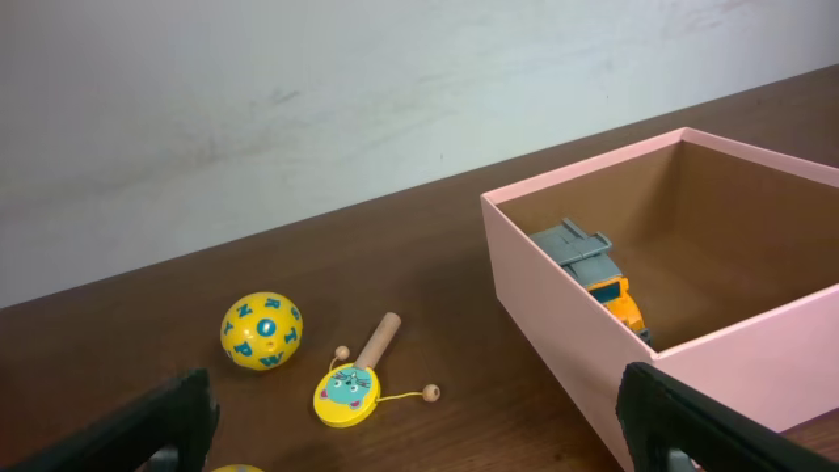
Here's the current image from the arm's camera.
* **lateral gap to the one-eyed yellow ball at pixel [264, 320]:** left 12.2 cm
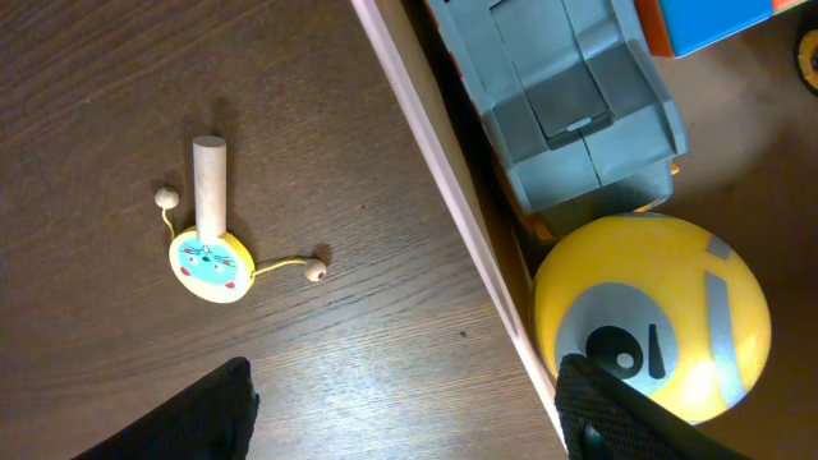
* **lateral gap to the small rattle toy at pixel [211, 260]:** left 11.2 cm
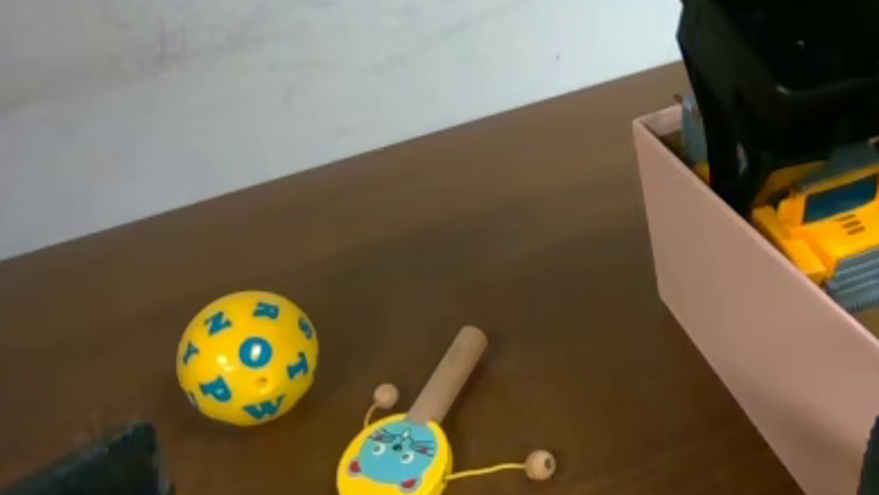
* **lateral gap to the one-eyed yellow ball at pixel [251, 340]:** left 12.2 cm
